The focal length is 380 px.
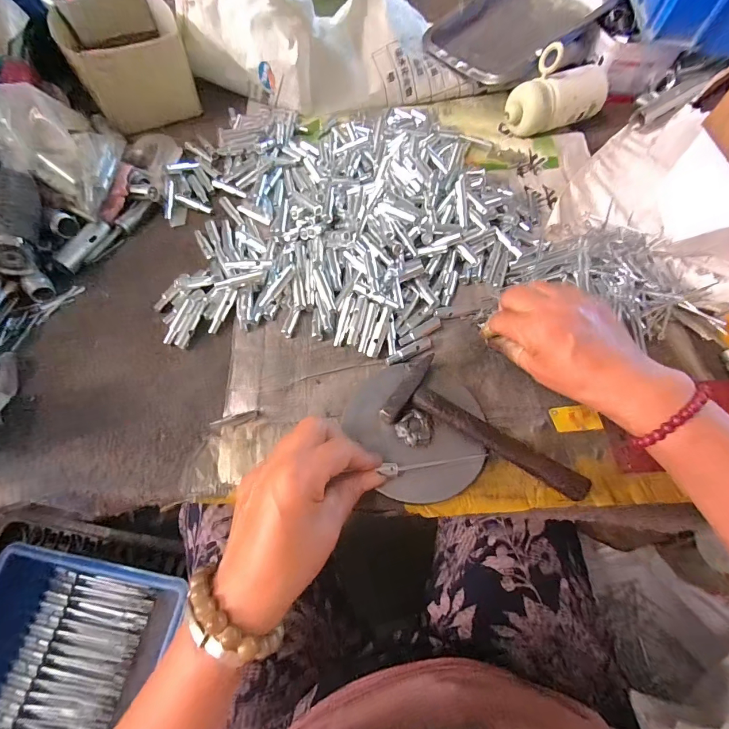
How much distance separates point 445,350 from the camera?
392mm

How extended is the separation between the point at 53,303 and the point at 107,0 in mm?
464

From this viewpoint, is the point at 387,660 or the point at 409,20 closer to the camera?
the point at 387,660

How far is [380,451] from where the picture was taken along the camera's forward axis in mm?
330

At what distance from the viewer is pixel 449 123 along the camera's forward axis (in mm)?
583

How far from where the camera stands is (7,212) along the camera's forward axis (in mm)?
371

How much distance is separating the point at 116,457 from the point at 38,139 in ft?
1.20

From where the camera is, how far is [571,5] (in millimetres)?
599

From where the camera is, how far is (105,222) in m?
0.44

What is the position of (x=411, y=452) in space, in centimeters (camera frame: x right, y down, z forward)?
(4.1, 7.6, 32.9)

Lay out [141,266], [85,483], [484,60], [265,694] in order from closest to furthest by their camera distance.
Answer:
[85,483]
[265,694]
[141,266]
[484,60]

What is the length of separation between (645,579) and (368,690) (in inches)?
30.08

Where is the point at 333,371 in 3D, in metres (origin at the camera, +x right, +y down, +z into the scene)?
(-0.030, 0.007, 0.376)

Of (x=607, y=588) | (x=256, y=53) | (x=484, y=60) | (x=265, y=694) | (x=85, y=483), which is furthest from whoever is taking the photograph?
(x=607, y=588)

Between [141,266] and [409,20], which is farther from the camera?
[409,20]

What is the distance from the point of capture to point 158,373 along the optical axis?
374 millimetres

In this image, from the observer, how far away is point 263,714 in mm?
365

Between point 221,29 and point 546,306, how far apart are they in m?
0.54

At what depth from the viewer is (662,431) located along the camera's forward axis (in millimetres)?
276

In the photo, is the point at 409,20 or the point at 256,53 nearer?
the point at 256,53

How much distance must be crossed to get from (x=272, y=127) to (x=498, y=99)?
0.36 metres

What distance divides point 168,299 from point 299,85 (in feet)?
1.20

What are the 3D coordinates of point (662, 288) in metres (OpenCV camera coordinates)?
(0.322, -0.082, 0.411)
